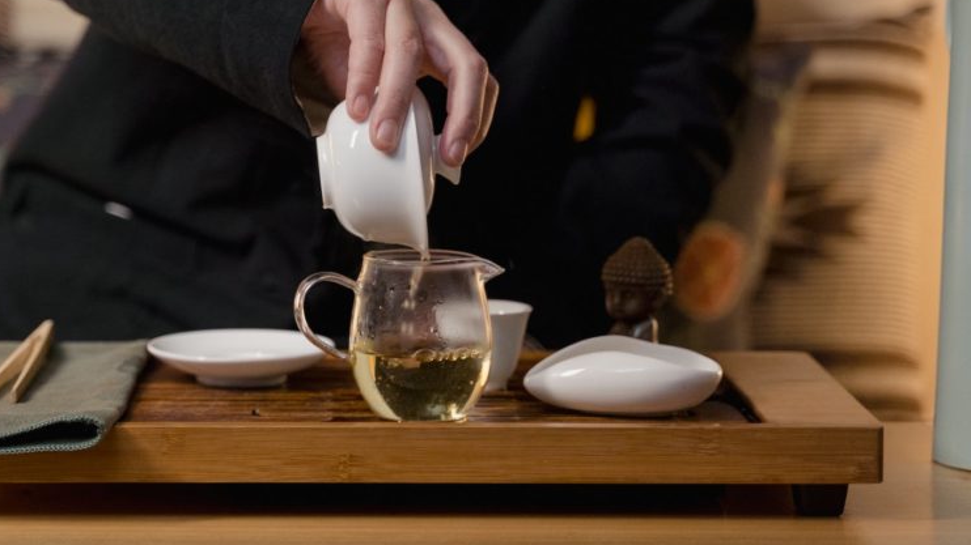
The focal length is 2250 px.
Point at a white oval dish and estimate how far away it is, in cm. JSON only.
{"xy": [624, 378], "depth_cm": 113.2}
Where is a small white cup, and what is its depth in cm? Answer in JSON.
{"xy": [381, 177], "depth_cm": 111.4}
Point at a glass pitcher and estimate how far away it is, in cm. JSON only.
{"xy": [415, 331], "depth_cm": 112.9}
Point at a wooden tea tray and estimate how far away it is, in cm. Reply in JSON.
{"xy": [483, 446], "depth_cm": 110.7}
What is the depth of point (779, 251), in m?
1.922
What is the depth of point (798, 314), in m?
1.919
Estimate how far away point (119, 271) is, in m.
1.540
